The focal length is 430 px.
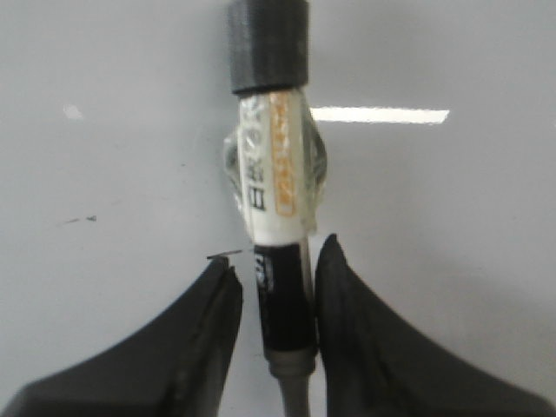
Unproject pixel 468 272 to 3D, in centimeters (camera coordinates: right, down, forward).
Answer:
(6.1, 2.6, 13.9)

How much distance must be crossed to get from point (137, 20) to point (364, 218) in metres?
0.090

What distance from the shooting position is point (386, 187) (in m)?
0.135

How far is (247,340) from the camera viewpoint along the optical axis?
5.46 inches

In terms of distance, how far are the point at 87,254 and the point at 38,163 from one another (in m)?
0.031

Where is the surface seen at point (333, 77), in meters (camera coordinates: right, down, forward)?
(0.016, -0.034, 0.130)

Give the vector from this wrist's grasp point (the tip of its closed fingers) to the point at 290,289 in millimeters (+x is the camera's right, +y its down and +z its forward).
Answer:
(3, -8, -8)

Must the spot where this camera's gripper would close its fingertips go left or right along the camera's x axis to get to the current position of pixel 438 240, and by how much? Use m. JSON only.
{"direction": "right", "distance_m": 0.051}

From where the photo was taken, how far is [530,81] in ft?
0.435

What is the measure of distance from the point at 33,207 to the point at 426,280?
0.124 metres

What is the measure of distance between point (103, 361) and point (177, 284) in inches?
2.84

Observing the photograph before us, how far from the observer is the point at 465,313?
14.1 cm

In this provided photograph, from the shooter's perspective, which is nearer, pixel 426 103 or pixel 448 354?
pixel 448 354

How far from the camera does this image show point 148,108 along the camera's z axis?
0.129 m

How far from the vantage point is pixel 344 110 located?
0.131 m

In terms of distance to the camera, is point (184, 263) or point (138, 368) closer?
point (138, 368)

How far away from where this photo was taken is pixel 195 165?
13.1cm

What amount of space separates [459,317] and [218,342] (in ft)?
0.293

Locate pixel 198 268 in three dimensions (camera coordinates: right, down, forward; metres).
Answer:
(-0.025, 0.025, 0.135)

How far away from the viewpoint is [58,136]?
12.8 centimetres

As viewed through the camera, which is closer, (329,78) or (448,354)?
(448,354)

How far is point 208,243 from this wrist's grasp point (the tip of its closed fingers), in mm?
33

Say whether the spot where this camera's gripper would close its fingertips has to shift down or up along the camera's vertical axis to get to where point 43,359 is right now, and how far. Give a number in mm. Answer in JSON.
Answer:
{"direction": "down", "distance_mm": 20}

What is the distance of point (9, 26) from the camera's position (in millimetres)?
124

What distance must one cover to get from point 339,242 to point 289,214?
1.35 inches
